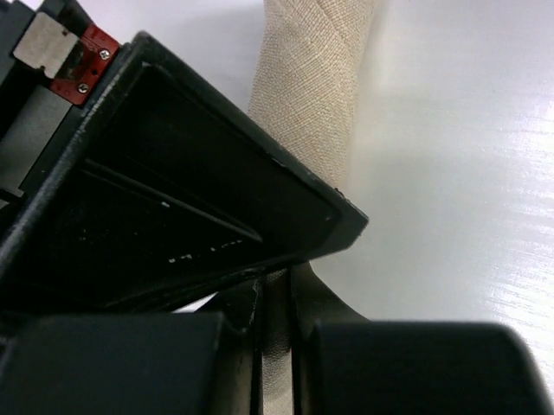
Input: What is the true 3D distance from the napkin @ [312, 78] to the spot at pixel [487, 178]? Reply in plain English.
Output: About 0.071 m apart.
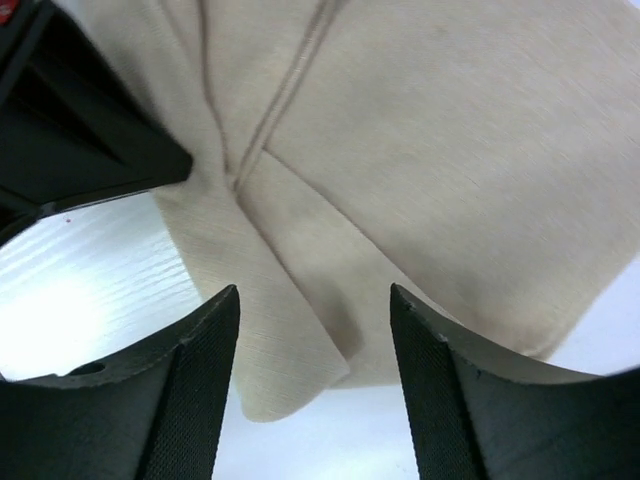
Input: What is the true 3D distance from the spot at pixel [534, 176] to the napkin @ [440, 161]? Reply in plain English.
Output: About 0.047 m apart.
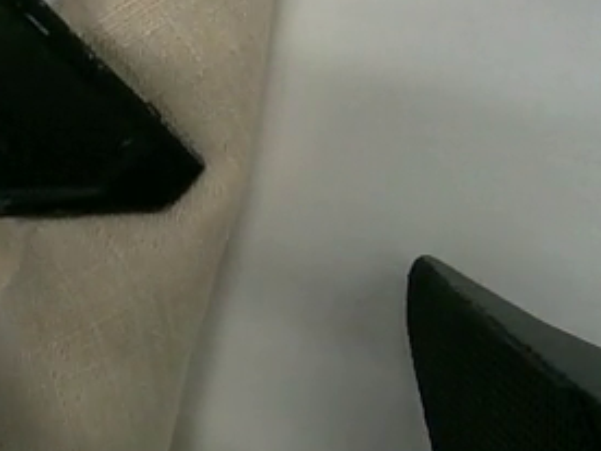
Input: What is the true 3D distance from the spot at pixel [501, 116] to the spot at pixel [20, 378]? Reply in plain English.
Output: About 0.100 m apart.
